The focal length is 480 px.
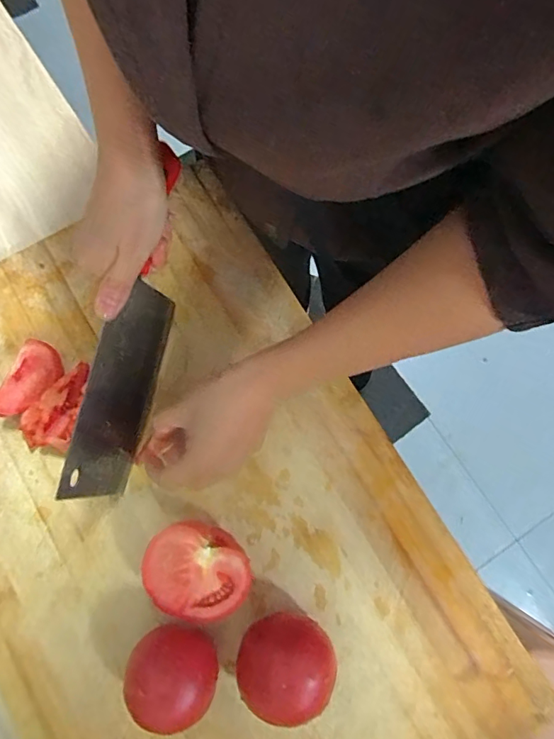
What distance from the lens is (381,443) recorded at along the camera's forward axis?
1.356 ft

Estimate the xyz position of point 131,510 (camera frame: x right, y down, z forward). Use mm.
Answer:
(-121, 117, 398)

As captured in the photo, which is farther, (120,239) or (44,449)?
(44,449)

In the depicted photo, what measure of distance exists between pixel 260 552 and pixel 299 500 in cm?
5.3

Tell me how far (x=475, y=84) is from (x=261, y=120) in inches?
2.90

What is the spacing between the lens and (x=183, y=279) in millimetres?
438

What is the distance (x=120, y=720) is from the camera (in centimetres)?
36.7

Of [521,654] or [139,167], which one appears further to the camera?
[521,654]

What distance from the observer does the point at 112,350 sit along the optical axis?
0.348 m

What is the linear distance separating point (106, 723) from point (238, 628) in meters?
0.120

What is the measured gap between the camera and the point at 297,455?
408 mm

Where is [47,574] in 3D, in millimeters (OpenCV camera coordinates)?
(-185, 165, 388)

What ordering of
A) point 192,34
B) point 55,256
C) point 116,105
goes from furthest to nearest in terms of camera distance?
point 55,256, point 116,105, point 192,34

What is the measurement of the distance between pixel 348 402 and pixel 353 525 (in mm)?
103

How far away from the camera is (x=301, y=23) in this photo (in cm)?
14.1

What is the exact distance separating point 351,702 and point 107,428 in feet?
0.926

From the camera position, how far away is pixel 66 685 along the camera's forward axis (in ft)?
1.218

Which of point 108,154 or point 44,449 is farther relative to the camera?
point 44,449

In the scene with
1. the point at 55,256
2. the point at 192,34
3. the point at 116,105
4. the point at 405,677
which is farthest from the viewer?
the point at 55,256

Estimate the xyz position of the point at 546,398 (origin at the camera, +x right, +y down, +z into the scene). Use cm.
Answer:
(68.9, 7.5, 122.6)

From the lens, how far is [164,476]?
35.6 centimetres

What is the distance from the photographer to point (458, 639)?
381mm

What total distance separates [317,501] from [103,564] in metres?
0.182
